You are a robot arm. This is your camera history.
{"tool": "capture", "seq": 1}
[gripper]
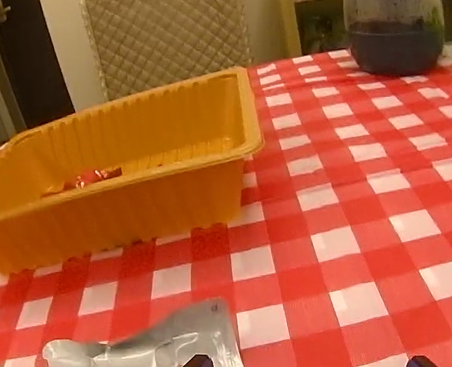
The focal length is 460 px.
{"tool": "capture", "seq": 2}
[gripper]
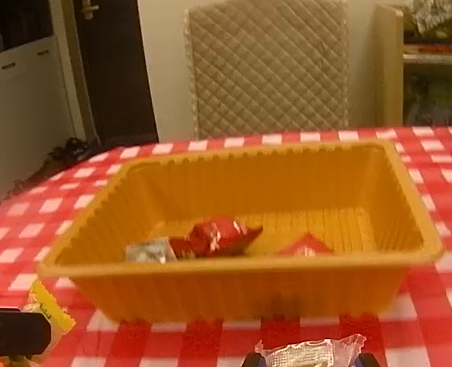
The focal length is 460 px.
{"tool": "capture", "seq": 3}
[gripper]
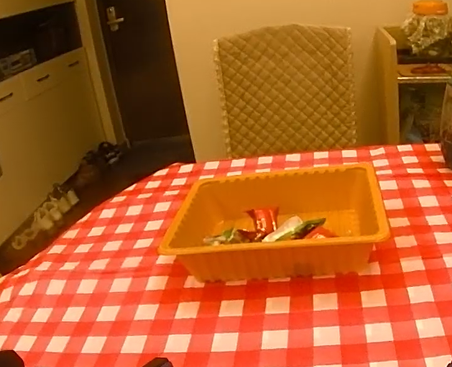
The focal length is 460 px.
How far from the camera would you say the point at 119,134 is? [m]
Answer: 3.706
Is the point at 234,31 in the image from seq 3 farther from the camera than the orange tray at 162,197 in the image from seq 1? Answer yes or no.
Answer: Yes
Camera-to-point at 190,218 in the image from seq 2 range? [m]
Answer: 0.485
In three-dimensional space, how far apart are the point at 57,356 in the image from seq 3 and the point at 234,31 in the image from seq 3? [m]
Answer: 1.387
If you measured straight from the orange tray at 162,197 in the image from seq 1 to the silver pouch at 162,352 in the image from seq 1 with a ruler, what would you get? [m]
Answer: 0.122
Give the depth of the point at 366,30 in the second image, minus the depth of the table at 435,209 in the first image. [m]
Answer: 1.040
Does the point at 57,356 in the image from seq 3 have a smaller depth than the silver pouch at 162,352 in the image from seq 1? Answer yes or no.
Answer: No
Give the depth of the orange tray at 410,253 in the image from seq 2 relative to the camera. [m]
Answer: 0.261
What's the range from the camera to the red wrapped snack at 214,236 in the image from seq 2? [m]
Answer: 0.388
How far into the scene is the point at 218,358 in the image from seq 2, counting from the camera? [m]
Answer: 0.298
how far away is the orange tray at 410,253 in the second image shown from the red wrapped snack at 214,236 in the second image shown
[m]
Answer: 0.175
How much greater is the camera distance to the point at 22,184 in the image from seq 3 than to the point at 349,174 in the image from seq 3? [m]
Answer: 1.951
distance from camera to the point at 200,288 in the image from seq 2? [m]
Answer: 0.307
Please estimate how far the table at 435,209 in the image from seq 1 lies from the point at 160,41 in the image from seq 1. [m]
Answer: 1.078
